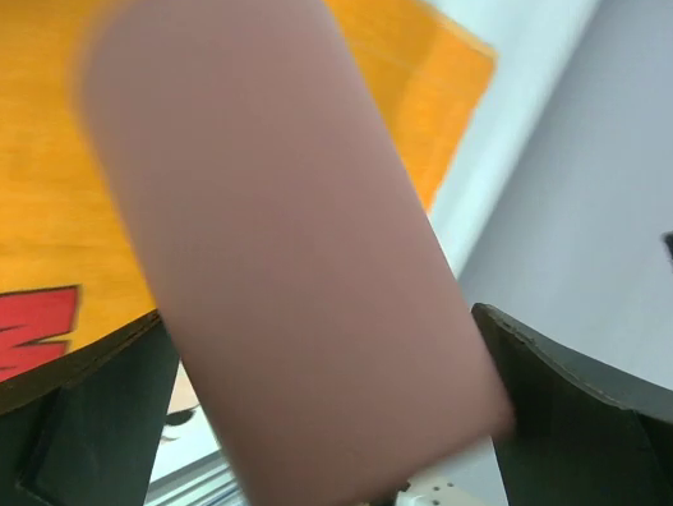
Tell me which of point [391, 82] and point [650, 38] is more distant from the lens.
Point [650, 38].

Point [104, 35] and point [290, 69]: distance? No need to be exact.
44 mm.

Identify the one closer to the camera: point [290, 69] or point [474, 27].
Point [290, 69].

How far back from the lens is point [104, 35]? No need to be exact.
111 mm.

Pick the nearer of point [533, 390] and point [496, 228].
Point [533, 390].

